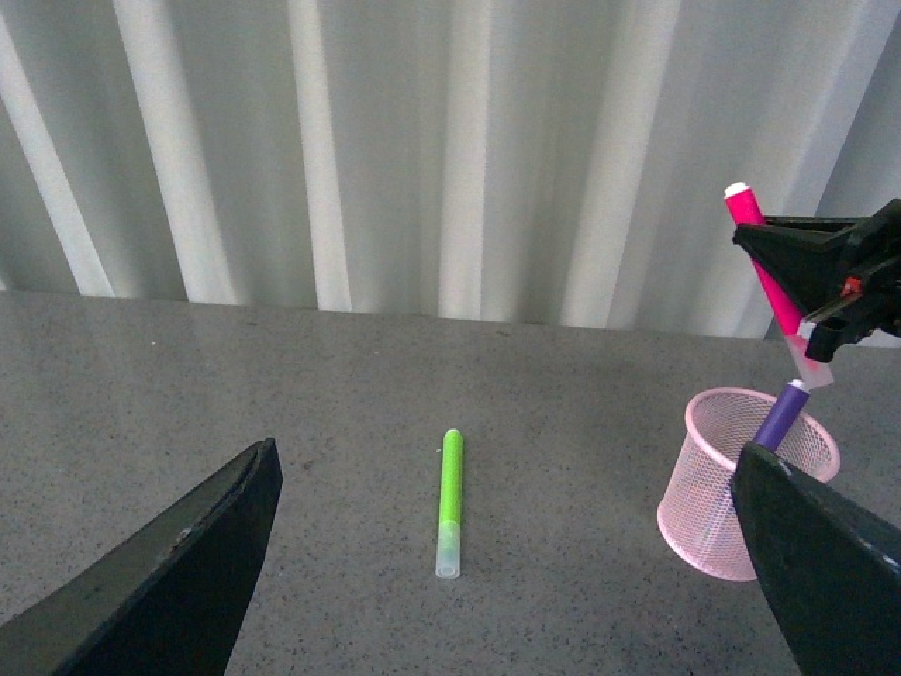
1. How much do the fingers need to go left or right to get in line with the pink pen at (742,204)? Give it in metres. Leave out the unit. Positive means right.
0.155
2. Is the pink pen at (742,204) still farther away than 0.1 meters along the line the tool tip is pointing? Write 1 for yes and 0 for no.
1
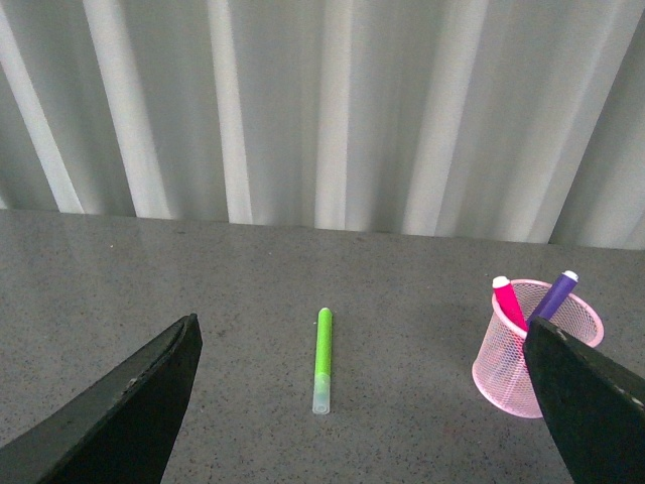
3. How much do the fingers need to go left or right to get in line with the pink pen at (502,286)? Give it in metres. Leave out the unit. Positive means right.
0.158
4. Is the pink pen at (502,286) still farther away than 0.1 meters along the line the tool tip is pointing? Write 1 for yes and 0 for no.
1
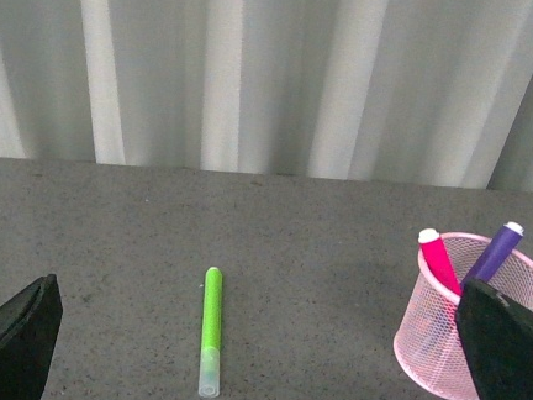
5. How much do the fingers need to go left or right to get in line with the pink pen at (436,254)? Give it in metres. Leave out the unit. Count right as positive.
0.160
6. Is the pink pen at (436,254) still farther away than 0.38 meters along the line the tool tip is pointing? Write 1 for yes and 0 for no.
0
